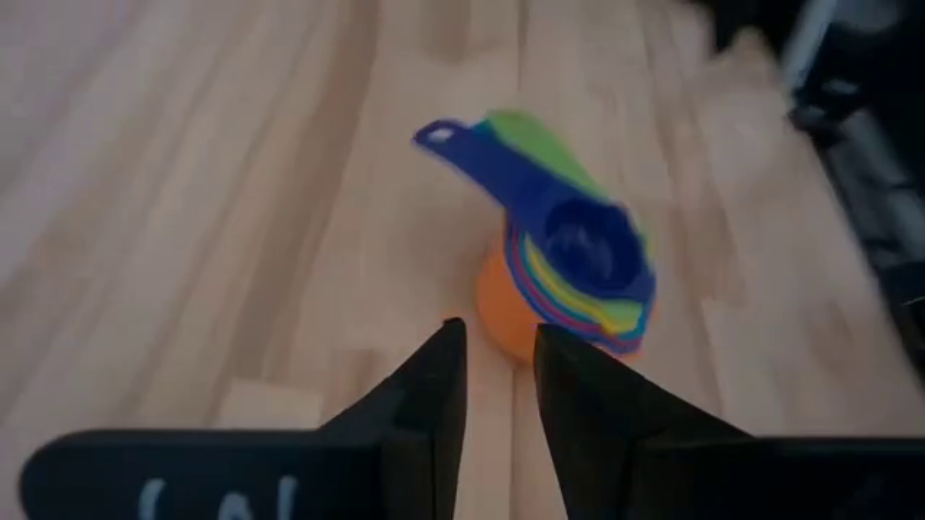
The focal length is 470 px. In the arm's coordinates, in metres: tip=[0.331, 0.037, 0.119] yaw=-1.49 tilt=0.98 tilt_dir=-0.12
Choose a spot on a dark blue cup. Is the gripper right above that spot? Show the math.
Dark blue cup: pixel (587, 249)
Where the gripper would land: (410, 462)
Offset right in the image ≈ 0.069 m
Offset up in the image ≈ 0.088 m
Image right, in the arm's axes = (cos(yaw), sin(yaw)) = (cos(-1.49), sin(-1.49)) = (0.081, -0.997)
Image up, in the arm's axes = (-sin(yaw), cos(yaw)) = (0.997, 0.081)
Move = offset right × image right + offset up × image up = 0.069 × (0.081, -0.997) + 0.088 × (0.997, 0.081) = (0.093, -0.062) m
New position = tip + move = (0.331, 0.037) + (0.093, -0.062) = (0.424, -0.025) m
Distance to move = √(0.093² + (-0.062)²) = 0.112 m
Lined up (within 0.02 m)? 0.112 ≥ 0.02, so no
